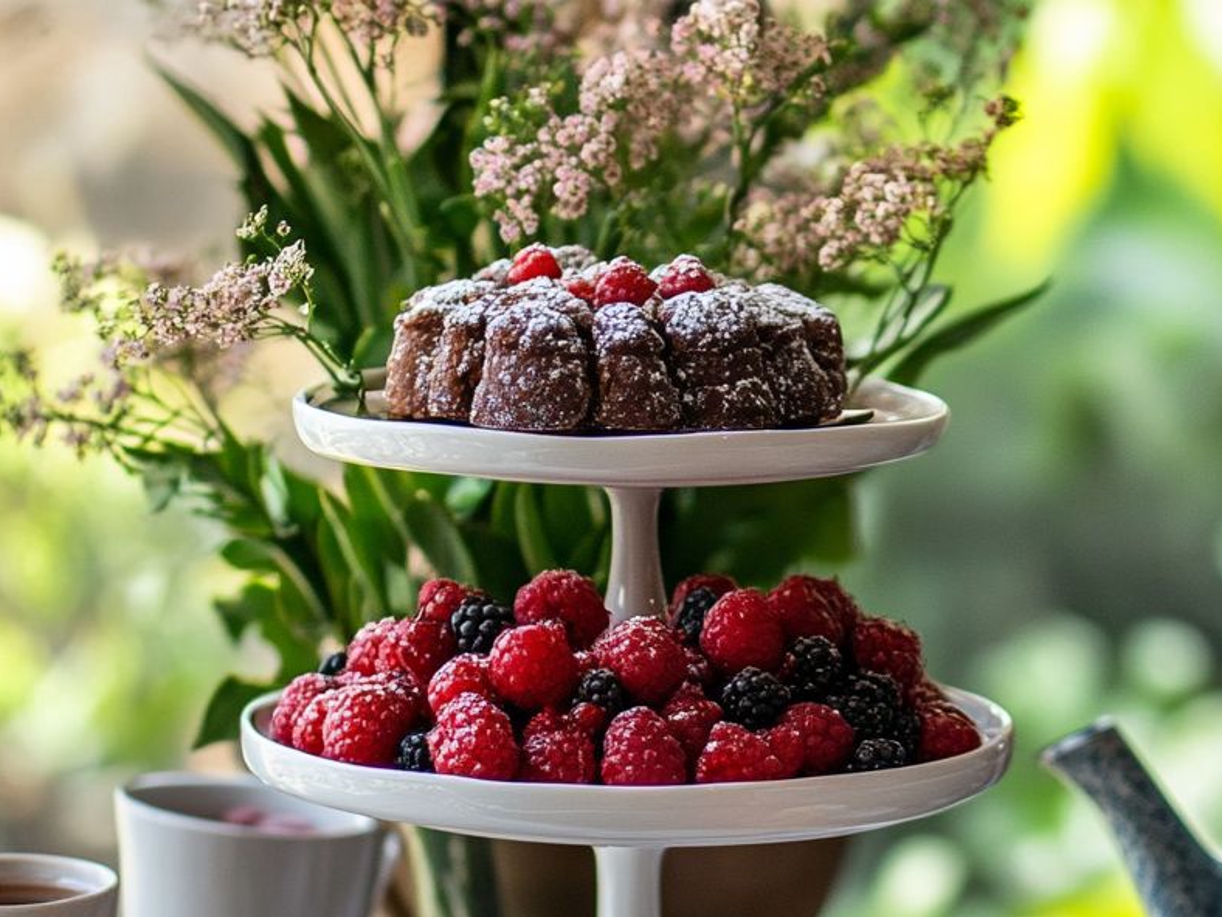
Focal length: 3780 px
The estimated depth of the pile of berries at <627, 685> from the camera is 1.33 meters.
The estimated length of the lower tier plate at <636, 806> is 0.25 meters.
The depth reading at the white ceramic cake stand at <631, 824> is 1.30 meters.
